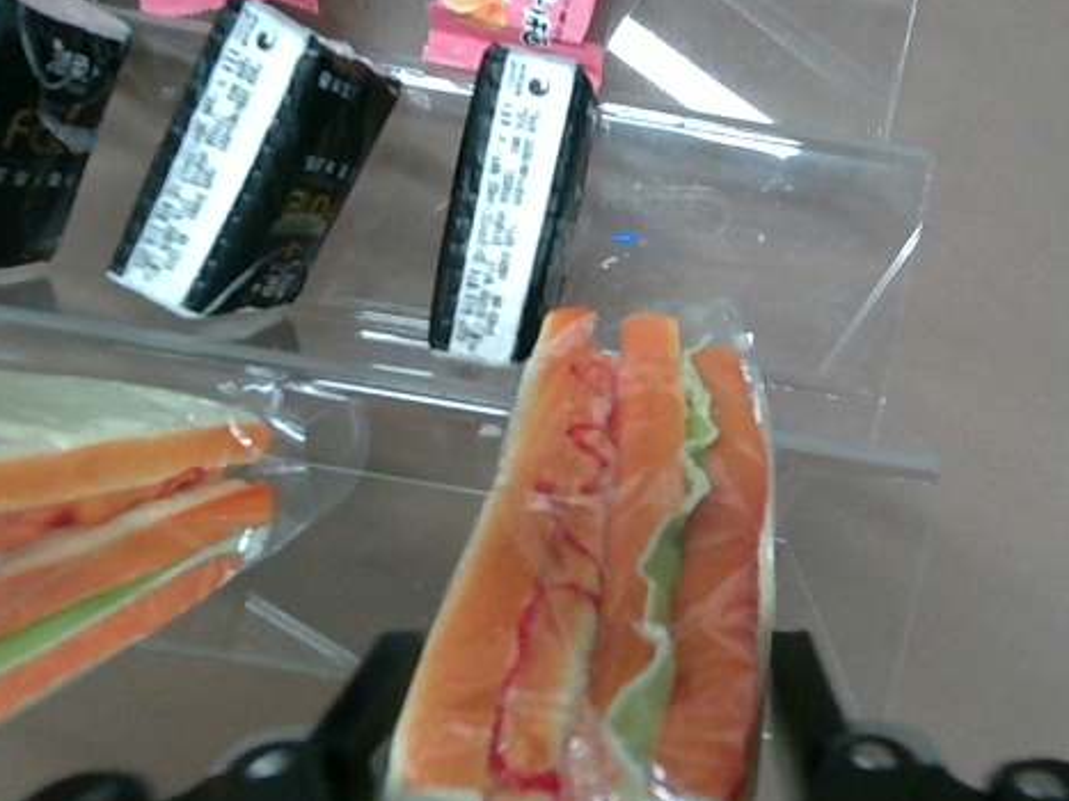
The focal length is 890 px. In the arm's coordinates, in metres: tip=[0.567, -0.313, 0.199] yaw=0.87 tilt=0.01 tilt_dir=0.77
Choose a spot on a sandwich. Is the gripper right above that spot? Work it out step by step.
Sandwich: pixel (573, 747)
Where the gripper would land: (602, 661)
Gap right in the image ≈ -0.001 m
Gap up in the image ≈ 0.009 m, after correcting for the viewing angle (in raw pixels, the point is below the landing spot)
Image right, in the arm's axes = (cos(yaw), sin(yaw)) = (cos(0.87), sin(0.87)) = (0.645, 0.764)
Image up, in the arm's axes = (-sin(yaw), cos(yaw)) = (-0.764, 0.645)
Move = gap right × image right + gap up × image up = -0.001 × (0.645, 0.764) + 0.009 × (-0.764, 0.645) = (-0.008, 0.005) m
New position = tip + move = (0.567, -0.313) + (-0.008, 0.005) = (0.559, -0.308) m
Distance to move = √((-0.008)² + 0.005²) = 0.009 m
Lined up (within 0.02 m)? 0.009 < 0.02, so yes
